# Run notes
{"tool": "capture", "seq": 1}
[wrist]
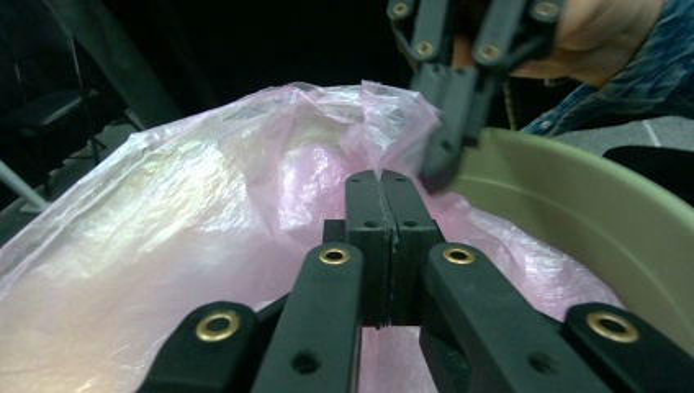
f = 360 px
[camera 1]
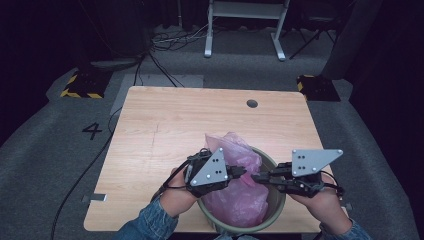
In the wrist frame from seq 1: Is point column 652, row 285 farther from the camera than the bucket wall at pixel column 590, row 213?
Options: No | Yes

No

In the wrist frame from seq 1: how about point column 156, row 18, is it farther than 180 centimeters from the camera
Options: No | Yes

No

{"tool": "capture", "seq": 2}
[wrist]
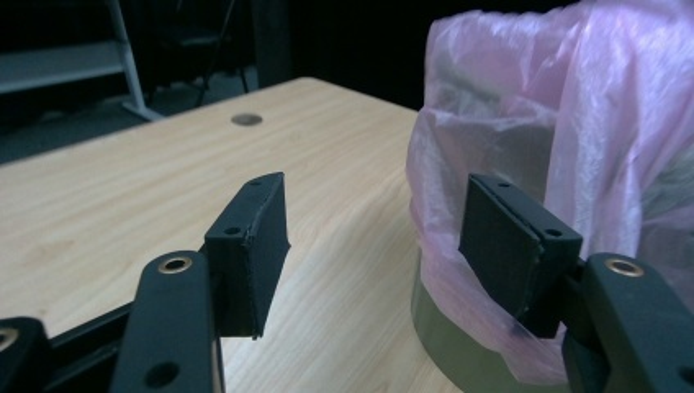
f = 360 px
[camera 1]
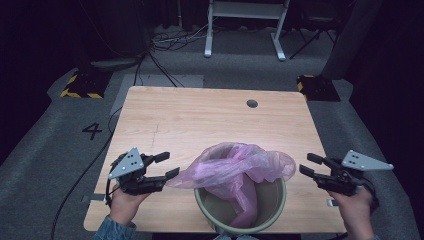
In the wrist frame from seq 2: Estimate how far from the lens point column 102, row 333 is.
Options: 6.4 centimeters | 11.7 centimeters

6.4 centimeters

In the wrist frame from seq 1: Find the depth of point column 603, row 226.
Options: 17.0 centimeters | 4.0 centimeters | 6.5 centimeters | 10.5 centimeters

17.0 centimeters

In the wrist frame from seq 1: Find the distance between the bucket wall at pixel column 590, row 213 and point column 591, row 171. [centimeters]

2.2 centimeters.

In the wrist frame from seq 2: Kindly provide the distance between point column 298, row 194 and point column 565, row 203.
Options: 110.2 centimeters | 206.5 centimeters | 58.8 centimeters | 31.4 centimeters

31.4 centimeters

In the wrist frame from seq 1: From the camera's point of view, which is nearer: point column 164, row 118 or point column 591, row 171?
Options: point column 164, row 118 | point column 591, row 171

point column 591, row 171

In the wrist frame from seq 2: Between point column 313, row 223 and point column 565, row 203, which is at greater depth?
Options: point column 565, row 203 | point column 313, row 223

point column 313, row 223

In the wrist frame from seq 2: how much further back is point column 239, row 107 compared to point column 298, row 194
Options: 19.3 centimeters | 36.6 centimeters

19.3 centimeters

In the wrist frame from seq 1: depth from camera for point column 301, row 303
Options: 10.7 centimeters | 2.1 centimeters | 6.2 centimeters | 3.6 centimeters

6.2 centimeters

